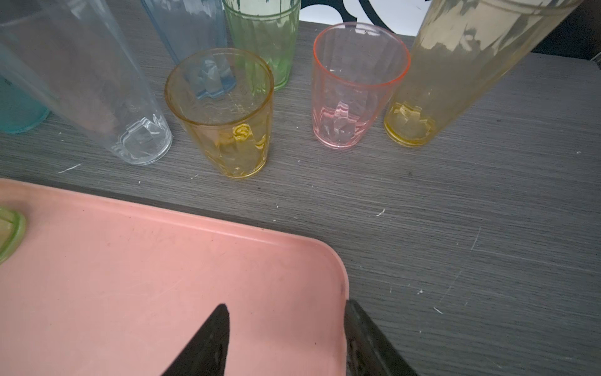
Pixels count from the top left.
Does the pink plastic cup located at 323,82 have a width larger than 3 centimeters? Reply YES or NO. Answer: YES
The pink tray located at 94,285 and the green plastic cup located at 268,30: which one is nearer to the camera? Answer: the pink tray
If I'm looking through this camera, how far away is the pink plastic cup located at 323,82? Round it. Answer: roughly 18 centimeters
